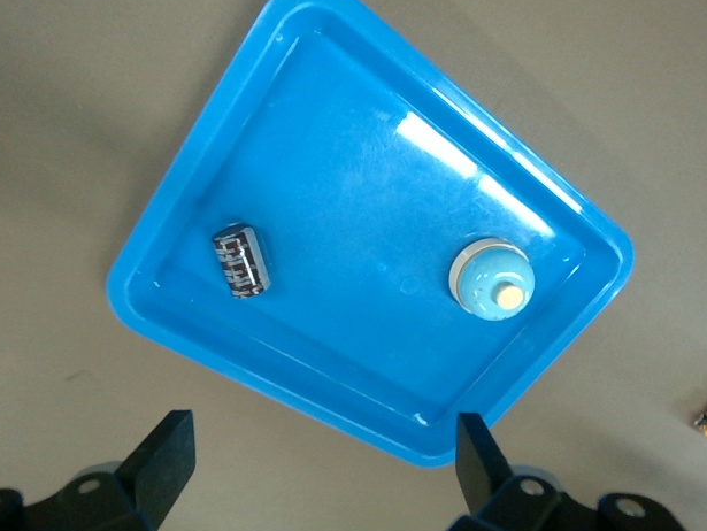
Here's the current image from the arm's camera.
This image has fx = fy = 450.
Let me know the depth of the spot at pixel <571, 316>.
Around 362 mm.
closer one? the spot at pixel <471, 406> / the spot at pixel <235, 117>
The spot at pixel <235, 117>.
What's the depth of the spot at pixel <2, 445> in this frame?
Around 371 mm.
Is the spot at pixel <202, 37> farther from the camera than the spot at pixel <452, 251>?
No.
At what distance from the camera does the spot at pixel <145, 379> appear?
Around 365 mm.
How distant is the spot at pixel <235, 117> from the spot at pixel <471, 406>?
Around 309 mm.
